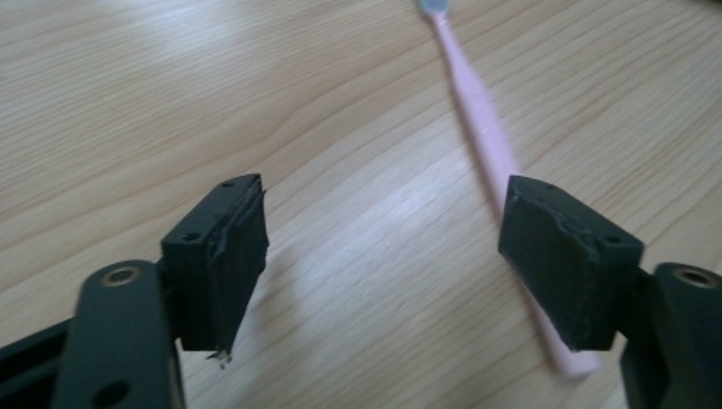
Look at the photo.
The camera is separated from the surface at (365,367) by 11.4 cm.
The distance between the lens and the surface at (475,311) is 12.3 cm.
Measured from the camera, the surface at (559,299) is 8.1 cm away.
